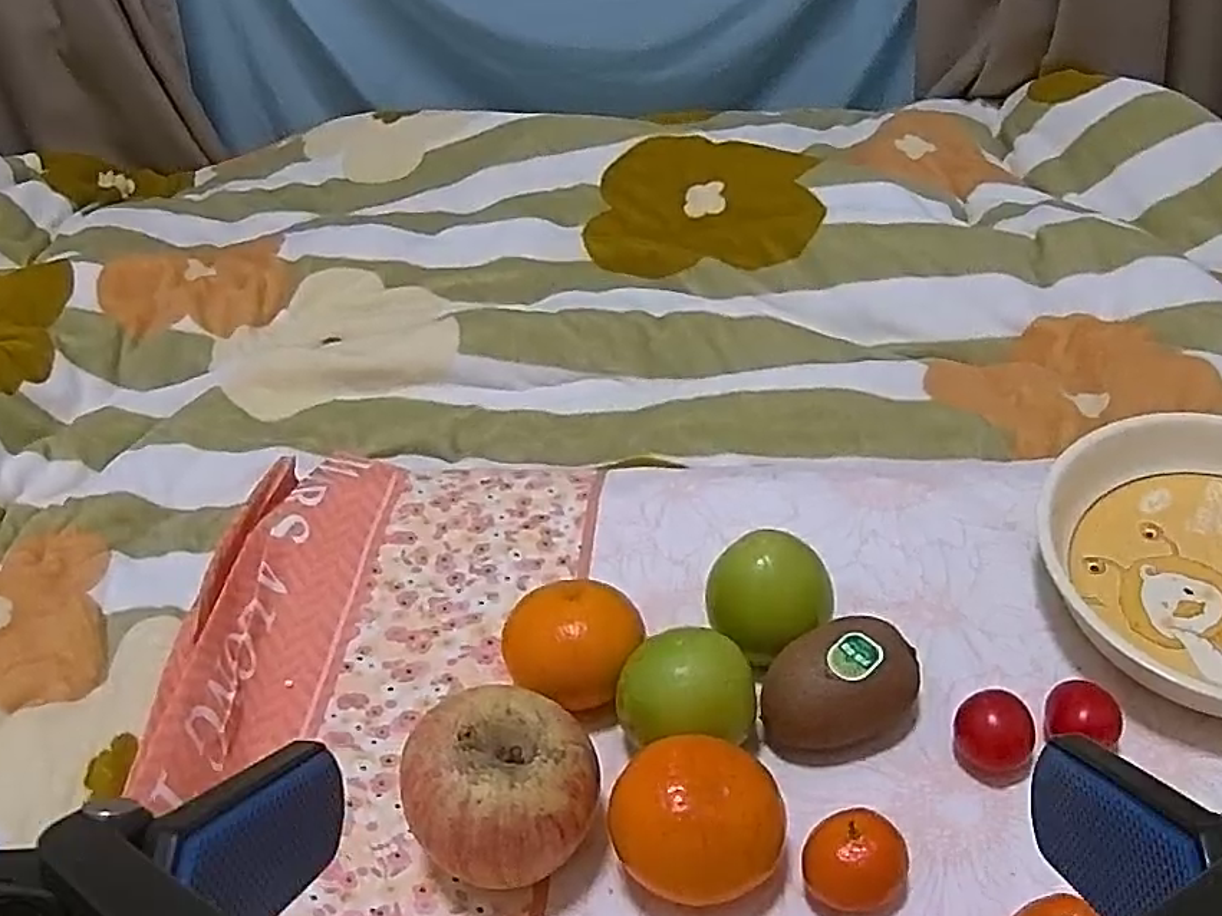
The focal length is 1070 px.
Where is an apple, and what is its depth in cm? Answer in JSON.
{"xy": [498, 784], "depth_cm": 33.8}
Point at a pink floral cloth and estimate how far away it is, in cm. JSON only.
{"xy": [850, 516], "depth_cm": 51.8}
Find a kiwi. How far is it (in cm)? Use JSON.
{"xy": [839, 681], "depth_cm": 39.7}
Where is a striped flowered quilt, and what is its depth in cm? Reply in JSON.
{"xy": [563, 286], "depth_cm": 105.0}
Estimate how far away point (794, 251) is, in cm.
102.4
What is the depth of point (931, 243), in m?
1.00
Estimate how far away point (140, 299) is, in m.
1.03
